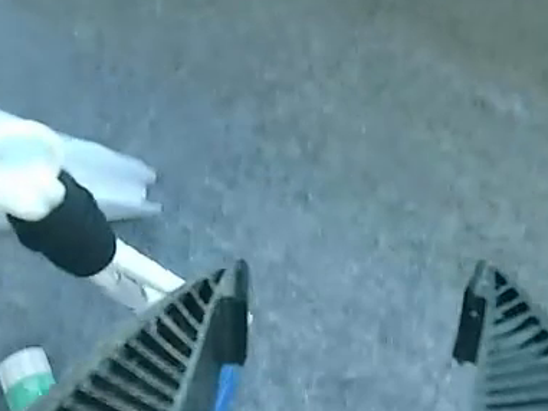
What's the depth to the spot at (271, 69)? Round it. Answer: 36 centimeters, roughly.
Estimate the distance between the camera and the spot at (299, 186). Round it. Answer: The spot at (299, 186) sits about 33 centimeters away.
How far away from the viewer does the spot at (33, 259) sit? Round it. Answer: The spot at (33, 259) sits about 32 centimeters away.
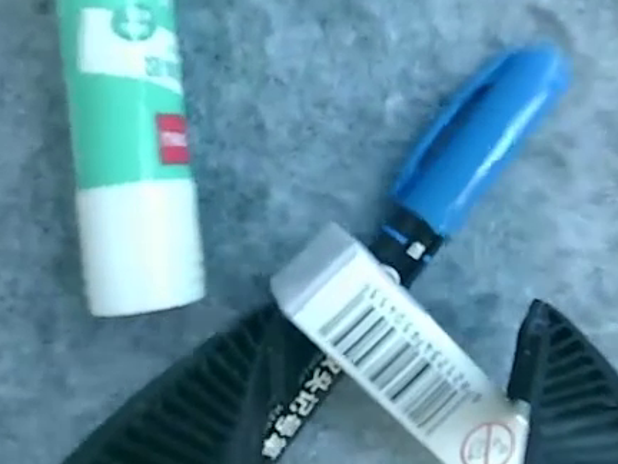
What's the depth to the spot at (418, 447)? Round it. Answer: 13 centimeters, roughly.
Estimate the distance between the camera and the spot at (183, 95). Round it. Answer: The spot at (183, 95) sits about 13 centimeters away.
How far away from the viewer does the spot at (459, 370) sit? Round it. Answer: The spot at (459, 370) sits about 12 centimeters away.
